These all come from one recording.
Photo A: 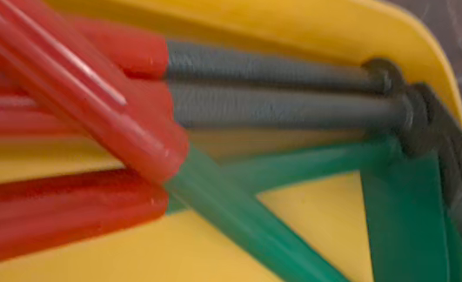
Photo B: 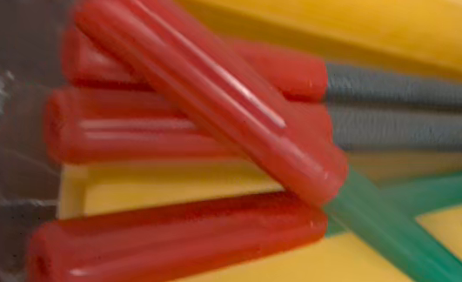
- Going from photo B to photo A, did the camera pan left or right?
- right
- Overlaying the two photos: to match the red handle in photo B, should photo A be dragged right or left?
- right
